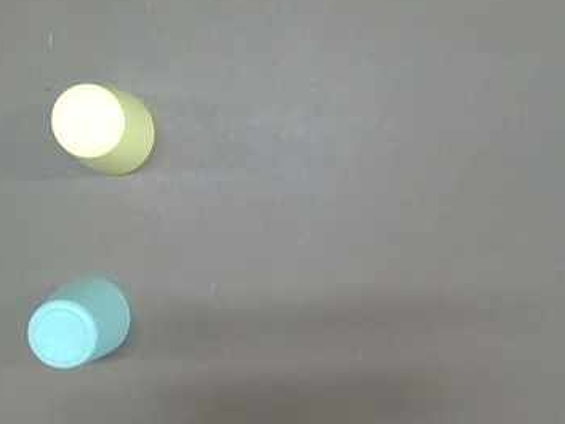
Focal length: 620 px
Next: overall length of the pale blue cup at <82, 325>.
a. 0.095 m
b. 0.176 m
a
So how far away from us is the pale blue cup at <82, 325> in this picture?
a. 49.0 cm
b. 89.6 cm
a
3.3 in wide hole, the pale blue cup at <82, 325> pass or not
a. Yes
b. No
a
